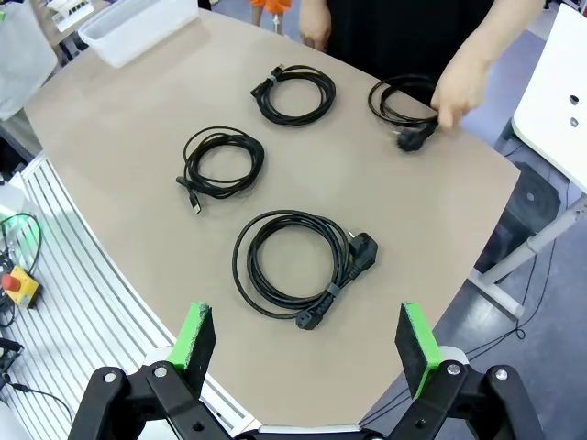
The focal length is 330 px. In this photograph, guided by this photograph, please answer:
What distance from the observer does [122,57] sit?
69.1 centimetres

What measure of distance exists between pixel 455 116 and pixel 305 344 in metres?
0.43

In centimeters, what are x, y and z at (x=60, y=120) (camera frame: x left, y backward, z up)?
(60.6, -66.7, 27.6)

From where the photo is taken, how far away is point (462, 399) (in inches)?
3.29

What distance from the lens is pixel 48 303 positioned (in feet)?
2.04

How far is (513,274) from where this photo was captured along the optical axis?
1.28 m

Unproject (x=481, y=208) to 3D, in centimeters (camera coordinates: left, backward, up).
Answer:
(-30.7, -48.4, 3.1)

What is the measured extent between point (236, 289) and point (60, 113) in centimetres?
69.6

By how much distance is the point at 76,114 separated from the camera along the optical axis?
0.67 m

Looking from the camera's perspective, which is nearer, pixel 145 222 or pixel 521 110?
pixel 145 222

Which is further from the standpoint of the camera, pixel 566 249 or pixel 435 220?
pixel 566 249

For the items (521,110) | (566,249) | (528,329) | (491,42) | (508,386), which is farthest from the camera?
(566,249)

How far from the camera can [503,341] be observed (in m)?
1.17

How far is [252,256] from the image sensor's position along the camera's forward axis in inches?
18.32

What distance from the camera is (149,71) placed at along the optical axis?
0.70 meters

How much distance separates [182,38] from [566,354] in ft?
6.42

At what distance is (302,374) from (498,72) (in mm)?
2439

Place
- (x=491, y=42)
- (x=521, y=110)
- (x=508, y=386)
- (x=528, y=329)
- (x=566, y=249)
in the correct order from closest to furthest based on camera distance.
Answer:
1. (x=508, y=386)
2. (x=491, y=42)
3. (x=521, y=110)
4. (x=528, y=329)
5. (x=566, y=249)

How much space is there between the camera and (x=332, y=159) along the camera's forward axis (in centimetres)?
54.0

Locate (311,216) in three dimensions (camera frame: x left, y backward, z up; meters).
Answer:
(-0.023, -0.472, 0.015)

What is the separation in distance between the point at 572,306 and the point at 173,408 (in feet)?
5.95

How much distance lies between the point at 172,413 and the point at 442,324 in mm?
1377

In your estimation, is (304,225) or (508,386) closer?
(508,386)
